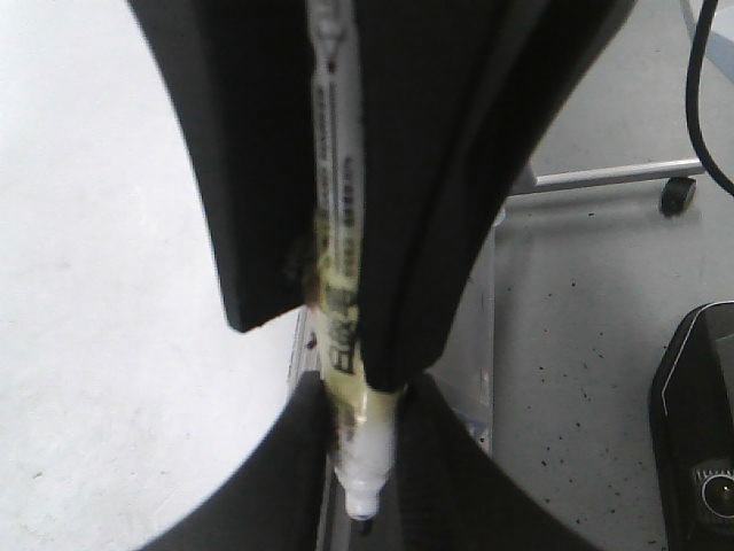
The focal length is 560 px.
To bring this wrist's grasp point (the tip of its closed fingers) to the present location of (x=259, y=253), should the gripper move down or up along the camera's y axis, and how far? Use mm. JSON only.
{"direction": "up", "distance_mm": 33}

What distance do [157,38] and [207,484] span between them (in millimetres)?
176

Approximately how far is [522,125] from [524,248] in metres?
1.065

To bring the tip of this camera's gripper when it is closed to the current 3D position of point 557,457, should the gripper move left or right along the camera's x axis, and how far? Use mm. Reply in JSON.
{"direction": "right", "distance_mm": 298}

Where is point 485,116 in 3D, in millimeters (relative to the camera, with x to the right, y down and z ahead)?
(15, -17, 73)

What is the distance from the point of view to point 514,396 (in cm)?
94.0

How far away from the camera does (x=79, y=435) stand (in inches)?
8.62

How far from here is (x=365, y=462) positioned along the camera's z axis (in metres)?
0.104

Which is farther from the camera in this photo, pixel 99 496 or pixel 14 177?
pixel 14 177

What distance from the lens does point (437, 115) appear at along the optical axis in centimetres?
7.1

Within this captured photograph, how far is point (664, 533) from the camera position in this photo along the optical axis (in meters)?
0.814

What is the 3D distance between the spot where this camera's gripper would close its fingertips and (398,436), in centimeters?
1.2

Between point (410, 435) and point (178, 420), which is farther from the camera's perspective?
point (178, 420)

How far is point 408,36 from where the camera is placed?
6.8cm

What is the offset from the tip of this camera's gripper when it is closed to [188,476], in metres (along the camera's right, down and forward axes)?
(-0.065, 0.049, 0.091)

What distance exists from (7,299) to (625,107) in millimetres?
1200

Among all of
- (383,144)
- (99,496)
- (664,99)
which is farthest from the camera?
(664,99)

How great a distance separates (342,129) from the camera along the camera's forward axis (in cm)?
8.4

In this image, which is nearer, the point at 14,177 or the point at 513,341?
the point at 14,177

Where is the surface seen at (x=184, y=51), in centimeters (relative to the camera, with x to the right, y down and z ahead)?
(-2.3, -2.6, 7.2)

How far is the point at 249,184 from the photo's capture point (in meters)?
0.087

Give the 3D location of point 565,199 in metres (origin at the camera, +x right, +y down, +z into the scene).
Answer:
(0.396, -0.107, 1.134)

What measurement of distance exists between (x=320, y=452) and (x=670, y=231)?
3.540 feet

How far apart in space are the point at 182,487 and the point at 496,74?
0.191m

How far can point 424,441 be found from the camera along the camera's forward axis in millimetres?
87

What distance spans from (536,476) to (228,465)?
80.4 centimetres

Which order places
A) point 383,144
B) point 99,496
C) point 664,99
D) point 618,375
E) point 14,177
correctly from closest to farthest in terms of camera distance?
point 383,144 < point 99,496 < point 14,177 < point 618,375 < point 664,99
